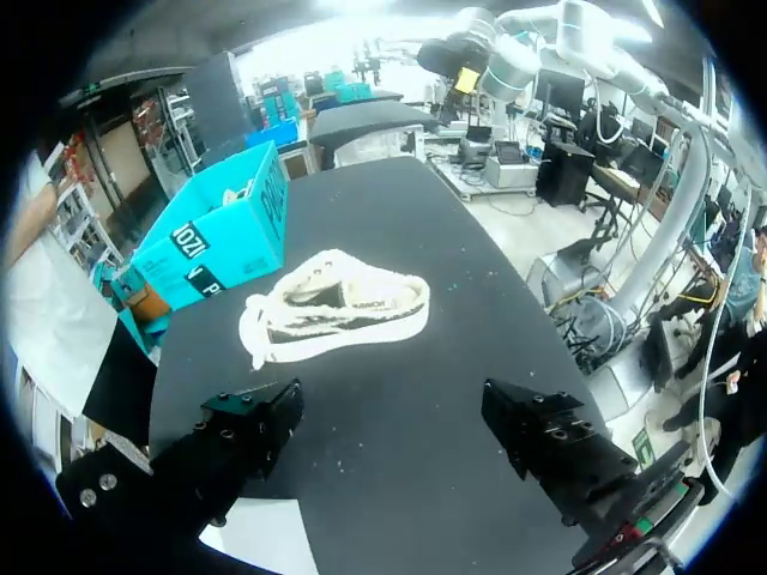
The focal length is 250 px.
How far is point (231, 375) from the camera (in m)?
0.300
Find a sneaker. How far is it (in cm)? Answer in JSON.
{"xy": [318, 308], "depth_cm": 24.4}
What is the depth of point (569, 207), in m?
1.824
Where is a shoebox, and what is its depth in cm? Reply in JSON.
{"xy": [217, 238], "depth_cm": 32.7}
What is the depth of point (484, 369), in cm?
28.9
